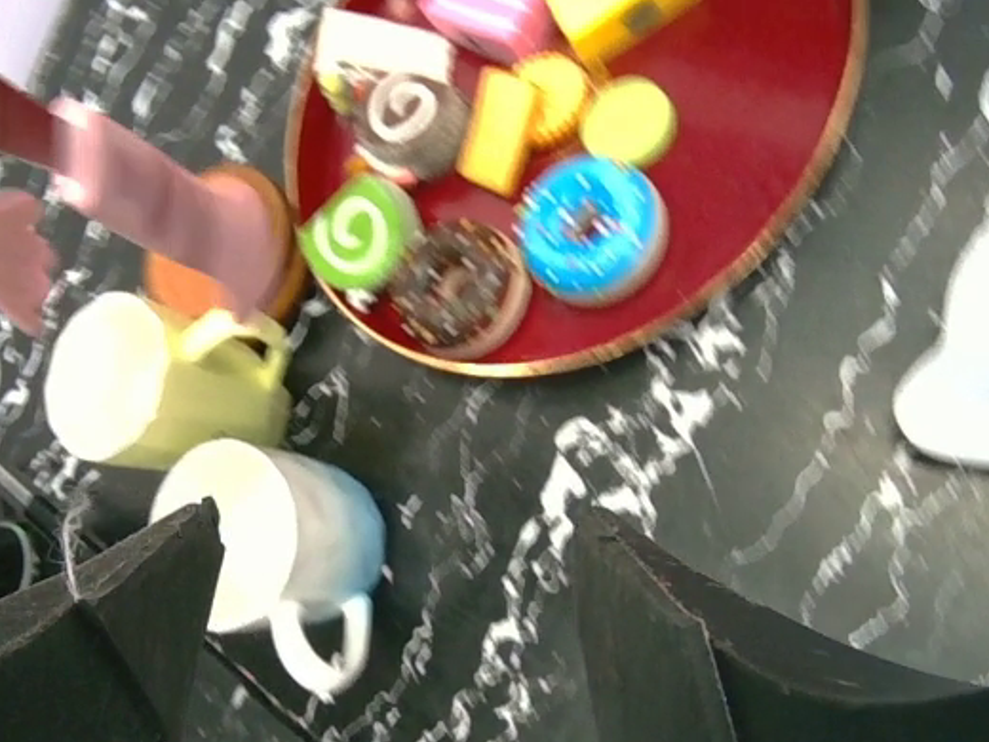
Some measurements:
Cropping away the half of the image with the part of the tray at 757,58, which half would be kept, left or right? left
Looking through the wrist camera, on which side of the gripper would you not find the blue donut: right or left? left
If this photo were printed as a transparency, would the tray at 757,58 appear on the left or right when viewed face-down? left
